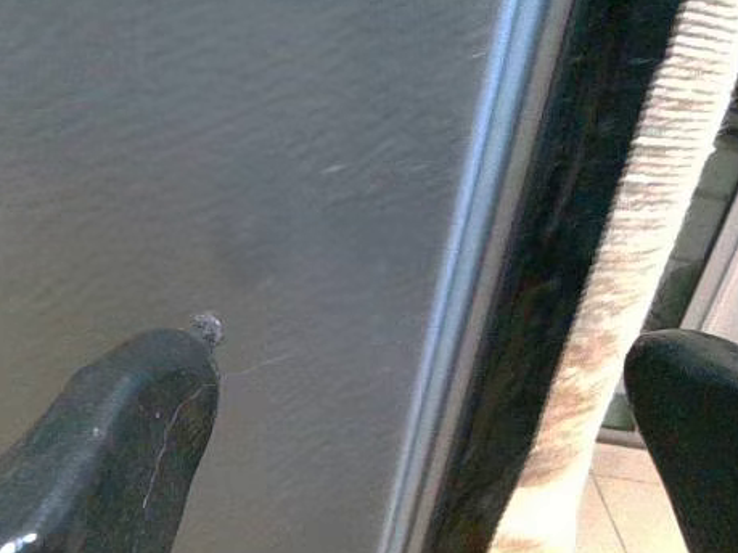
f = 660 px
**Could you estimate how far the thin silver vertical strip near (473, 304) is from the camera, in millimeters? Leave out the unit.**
137

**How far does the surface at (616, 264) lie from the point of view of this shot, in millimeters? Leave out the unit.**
124

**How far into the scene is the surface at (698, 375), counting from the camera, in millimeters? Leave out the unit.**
82

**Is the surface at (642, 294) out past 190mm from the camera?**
nope

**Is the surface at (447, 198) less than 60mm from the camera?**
nope

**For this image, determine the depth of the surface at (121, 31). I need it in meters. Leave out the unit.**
0.110

